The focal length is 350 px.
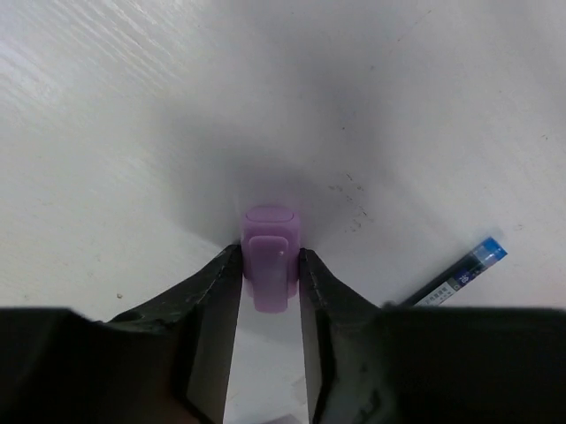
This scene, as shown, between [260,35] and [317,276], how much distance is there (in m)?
0.076

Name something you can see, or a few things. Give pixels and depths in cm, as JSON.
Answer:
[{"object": "white table", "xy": [133, 106], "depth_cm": 11.5}, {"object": "short purple marker", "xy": [269, 231], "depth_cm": 13.2}, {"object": "dark pen", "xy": [453, 280], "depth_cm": 16.3}]

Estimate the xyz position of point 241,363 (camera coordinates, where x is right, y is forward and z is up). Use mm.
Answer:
(-23, 192, -82)

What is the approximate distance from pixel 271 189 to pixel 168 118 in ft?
0.148

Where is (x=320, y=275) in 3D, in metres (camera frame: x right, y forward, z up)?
(0.012, 0.108, -0.019)

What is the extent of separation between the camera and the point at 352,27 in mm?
108

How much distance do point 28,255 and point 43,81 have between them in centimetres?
7.6

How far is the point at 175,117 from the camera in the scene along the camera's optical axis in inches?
4.66

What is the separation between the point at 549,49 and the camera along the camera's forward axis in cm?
11.6

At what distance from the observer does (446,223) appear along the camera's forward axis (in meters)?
0.151

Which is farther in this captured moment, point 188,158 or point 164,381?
point 188,158

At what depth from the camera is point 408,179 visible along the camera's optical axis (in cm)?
13.8

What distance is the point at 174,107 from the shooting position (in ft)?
0.382

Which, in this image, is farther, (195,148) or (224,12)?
(195,148)

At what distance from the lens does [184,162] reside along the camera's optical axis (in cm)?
12.7

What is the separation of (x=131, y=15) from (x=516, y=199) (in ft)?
0.527

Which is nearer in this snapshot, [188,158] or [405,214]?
[188,158]

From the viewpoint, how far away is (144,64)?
0.109m
